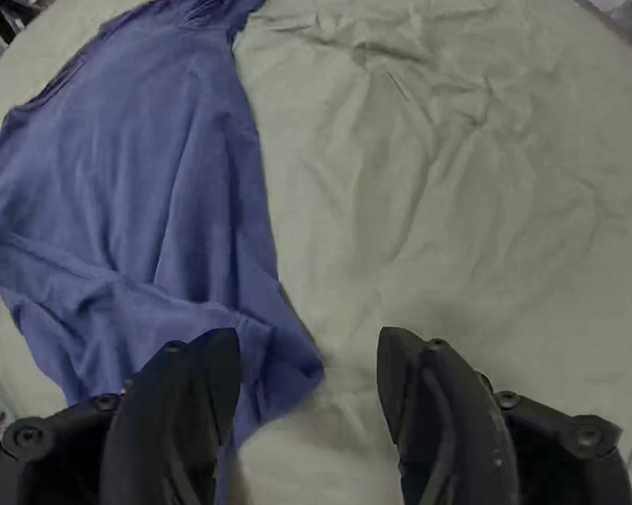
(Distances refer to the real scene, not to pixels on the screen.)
Quick check: how far is pixel (132, 226) from pixel (90, 358)? Roughly is fine. Write numbers in words. -> nine centimetres
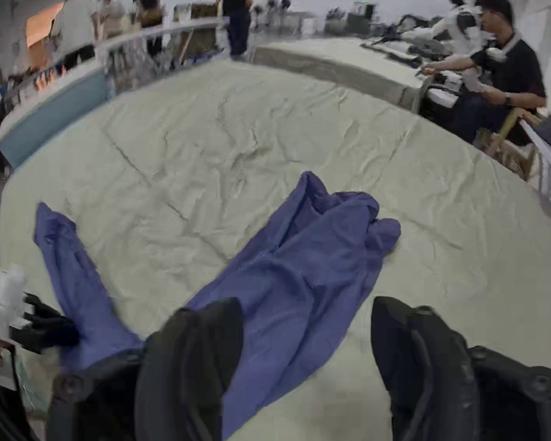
Quick check: how far is pixel (404, 99) from pixel (481, 188)? Roughly is fine. Write numbers in words. -> seventy-seven centimetres
